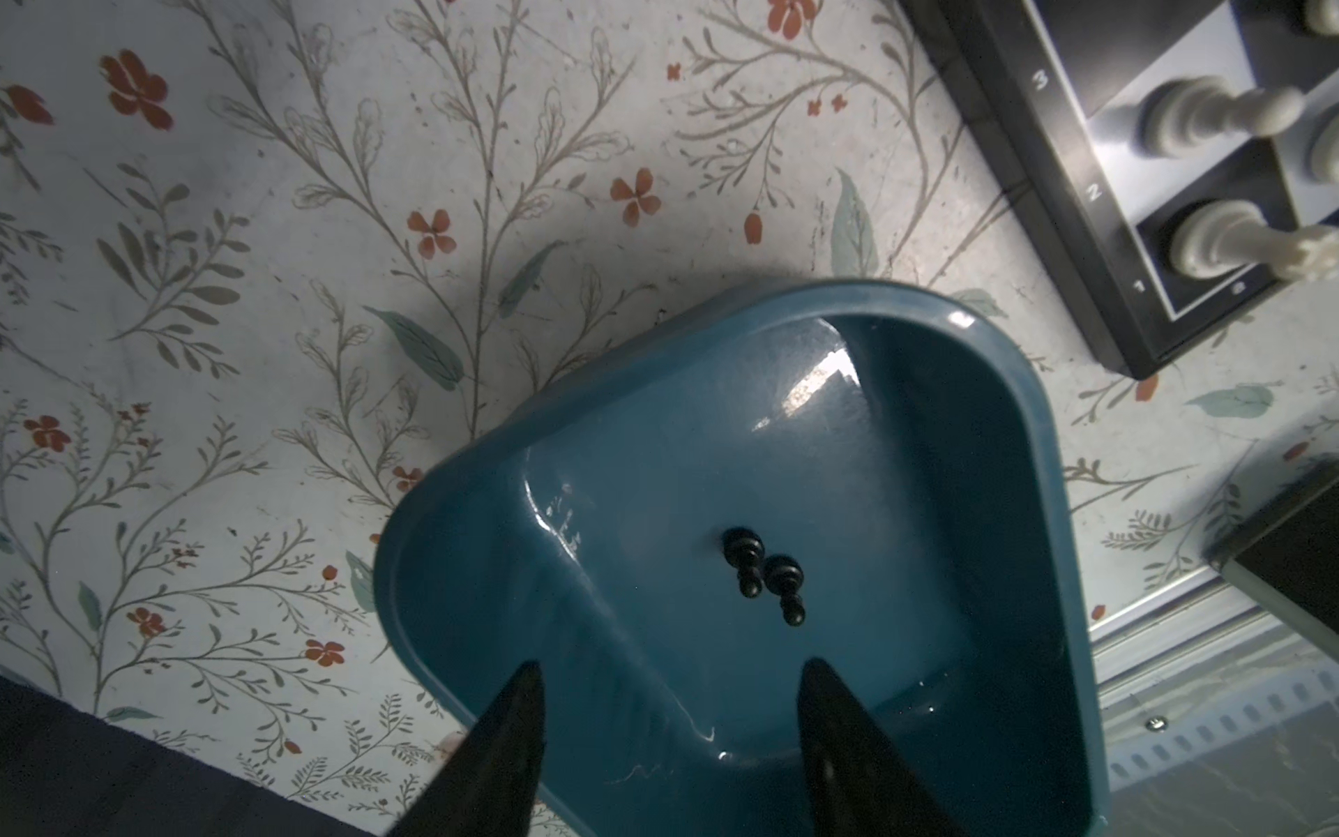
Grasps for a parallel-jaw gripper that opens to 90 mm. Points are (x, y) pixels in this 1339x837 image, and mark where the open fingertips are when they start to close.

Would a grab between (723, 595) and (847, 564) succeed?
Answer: Yes

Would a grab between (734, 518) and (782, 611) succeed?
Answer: Yes

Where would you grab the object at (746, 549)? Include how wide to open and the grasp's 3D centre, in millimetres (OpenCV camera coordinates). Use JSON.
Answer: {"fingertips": [[732, 596], [794, 534]], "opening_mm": 37, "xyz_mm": [37, 55, 187]}

